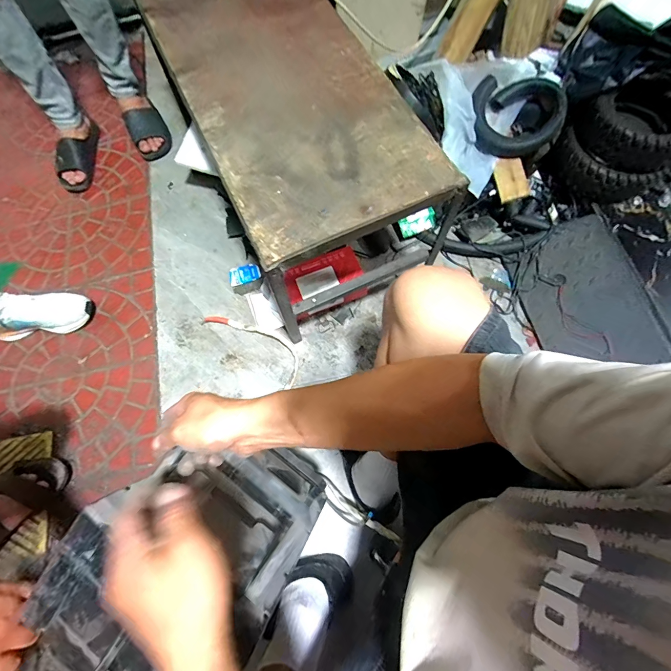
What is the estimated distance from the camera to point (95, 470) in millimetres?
737

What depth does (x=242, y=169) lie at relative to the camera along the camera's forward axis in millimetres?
537

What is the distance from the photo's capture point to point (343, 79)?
1.976ft

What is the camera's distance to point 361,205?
1.675 feet

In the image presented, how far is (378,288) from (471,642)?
695mm

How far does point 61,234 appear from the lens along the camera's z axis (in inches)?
37.63

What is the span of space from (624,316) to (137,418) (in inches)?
46.79

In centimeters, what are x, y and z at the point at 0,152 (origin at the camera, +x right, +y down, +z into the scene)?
(-108.0, -58.9, 107.9)

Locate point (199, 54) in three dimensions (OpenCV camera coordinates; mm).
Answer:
(-249, -515, 613)

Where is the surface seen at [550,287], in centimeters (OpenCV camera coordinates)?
(55.7, -12.4, 86.7)

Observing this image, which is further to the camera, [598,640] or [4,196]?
[4,196]

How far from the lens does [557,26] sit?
90.3 cm

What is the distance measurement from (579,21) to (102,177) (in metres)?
1.42

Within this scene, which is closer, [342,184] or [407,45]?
[342,184]

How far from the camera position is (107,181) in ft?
3.29

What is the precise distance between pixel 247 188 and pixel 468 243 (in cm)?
62.6

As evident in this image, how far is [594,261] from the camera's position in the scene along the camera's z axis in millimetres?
867

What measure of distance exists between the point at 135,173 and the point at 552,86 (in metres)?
1.14

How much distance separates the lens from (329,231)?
494 mm

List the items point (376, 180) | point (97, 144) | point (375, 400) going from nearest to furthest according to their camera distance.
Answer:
point (375, 400) < point (376, 180) < point (97, 144)

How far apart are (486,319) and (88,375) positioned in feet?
2.92

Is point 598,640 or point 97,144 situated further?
point 97,144

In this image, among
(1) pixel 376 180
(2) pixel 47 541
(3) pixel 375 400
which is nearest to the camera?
(3) pixel 375 400
